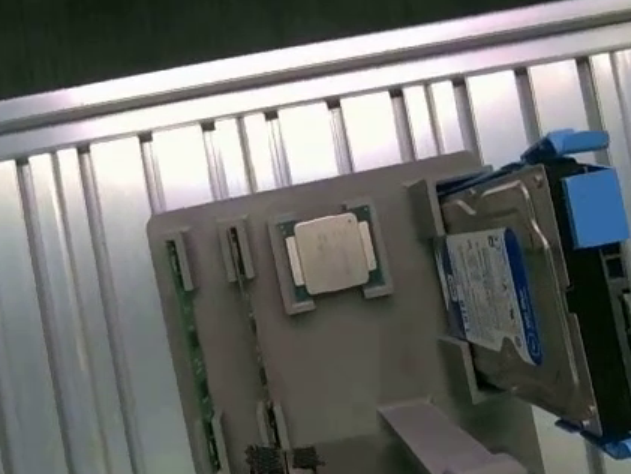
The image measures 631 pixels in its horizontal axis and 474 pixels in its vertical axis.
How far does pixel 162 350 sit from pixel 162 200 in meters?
0.09

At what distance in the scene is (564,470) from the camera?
1.237 feet

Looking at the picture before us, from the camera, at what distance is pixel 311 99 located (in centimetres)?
37.4

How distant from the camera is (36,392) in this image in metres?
0.35

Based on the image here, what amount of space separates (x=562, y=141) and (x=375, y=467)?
22.9 centimetres

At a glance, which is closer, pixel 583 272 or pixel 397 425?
pixel 583 272

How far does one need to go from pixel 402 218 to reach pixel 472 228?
7.5 centimetres

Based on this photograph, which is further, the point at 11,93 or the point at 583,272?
the point at 11,93

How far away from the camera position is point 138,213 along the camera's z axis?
358mm

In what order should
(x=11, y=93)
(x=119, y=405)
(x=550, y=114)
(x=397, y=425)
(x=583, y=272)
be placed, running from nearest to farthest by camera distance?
1. (x=583, y=272)
2. (x=397, y=425)
3. (x=119, y=405)
4. (x=550, y=114)
5. (x=11, y=93)

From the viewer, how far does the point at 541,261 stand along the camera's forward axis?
23.4cm

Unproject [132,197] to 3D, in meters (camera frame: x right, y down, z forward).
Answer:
(-0.114, -0.025, 0.358)

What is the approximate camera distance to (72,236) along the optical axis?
0.35 m

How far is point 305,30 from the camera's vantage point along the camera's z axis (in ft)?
4.08

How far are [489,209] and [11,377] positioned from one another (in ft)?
0.96

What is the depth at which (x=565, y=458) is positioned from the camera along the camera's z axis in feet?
1.24

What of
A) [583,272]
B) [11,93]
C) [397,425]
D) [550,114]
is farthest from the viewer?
[11,93]

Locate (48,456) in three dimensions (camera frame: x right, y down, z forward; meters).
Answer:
(-0.164, 0.136, 0.346)

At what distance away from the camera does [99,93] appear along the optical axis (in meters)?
0.36

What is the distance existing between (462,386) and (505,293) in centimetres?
9.3

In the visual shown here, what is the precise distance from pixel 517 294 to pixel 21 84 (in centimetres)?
119.3

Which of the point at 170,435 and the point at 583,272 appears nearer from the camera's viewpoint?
the point at 583,272

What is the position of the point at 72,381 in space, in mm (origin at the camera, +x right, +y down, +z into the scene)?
(-150, 90, 350)
